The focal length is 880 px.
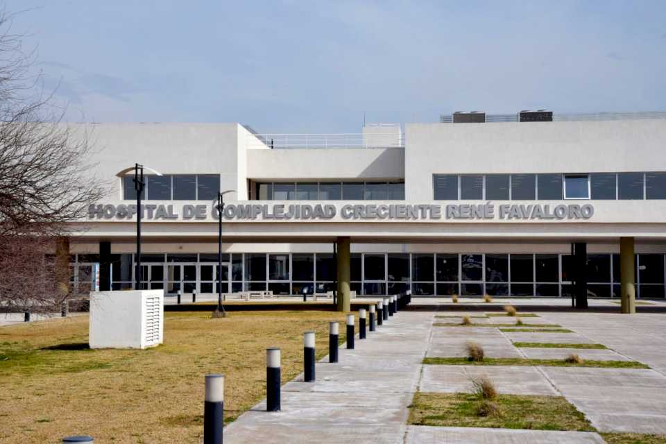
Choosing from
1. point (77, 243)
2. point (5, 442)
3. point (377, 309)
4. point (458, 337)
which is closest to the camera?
point (5, 442)

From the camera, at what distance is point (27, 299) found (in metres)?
16.6

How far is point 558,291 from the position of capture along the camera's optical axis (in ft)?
183

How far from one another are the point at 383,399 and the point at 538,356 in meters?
7.43

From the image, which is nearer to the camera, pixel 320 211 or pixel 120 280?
pixel 320 211

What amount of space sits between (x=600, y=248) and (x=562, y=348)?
1398 inches

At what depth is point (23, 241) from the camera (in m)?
17.8

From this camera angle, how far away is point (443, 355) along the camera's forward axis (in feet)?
61.1

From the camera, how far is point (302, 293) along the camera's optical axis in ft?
181

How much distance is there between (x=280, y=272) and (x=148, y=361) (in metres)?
38.2

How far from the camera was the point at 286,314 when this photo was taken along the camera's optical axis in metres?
36.2

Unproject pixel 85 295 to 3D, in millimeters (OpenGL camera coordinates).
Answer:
(-6209, -1837, -22141)

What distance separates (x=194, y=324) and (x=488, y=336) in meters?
10.7

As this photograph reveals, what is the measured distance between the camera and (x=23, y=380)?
48.4 feet

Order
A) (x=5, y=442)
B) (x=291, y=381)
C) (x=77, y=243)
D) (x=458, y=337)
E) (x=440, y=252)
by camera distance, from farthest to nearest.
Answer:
(x=440, y=252) > (x=77, y=243) > (x=458, y=337) > (x=291, y=381) > (x=5, y=442)

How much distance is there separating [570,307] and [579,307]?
871 millimetres

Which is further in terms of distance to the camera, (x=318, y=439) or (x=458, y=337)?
(x=458, y=337)

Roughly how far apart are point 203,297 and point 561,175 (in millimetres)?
24171

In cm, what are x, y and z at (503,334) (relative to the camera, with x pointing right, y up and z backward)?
(484, -321, -2508)

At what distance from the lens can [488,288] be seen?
55.9 m

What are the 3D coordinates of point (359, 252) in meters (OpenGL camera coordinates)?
(1.66, -1.97, -56.16)

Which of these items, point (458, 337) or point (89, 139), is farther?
point (89, 139)

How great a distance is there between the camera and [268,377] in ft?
36.3
